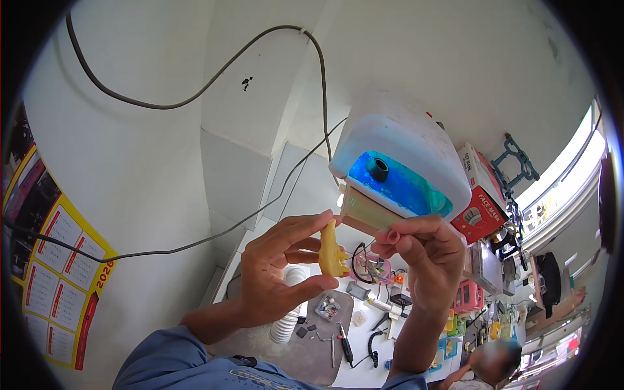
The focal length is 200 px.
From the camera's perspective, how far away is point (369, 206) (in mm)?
242

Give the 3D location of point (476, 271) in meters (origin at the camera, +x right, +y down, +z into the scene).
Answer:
(0.290, 0.118, 0.241)

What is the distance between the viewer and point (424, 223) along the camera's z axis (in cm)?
14.6

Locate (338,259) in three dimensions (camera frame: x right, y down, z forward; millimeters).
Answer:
(25, 49, 169)

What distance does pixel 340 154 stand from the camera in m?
0.226

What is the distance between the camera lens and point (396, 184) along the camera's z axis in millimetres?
272

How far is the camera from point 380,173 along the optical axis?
0.257 meters

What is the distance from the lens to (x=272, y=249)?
0.170 m

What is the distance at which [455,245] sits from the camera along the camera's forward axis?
14.6cm

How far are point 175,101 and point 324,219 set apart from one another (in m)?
0.424

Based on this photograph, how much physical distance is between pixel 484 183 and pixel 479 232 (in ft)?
0.294

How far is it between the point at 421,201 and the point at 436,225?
14.4 cm

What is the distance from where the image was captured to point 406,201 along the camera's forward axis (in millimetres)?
257

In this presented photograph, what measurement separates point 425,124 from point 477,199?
14.9cm

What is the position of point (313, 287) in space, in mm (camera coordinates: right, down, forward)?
(3, 72, 160)

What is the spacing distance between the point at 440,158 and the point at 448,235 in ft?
0.305

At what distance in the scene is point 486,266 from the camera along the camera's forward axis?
0.236 m
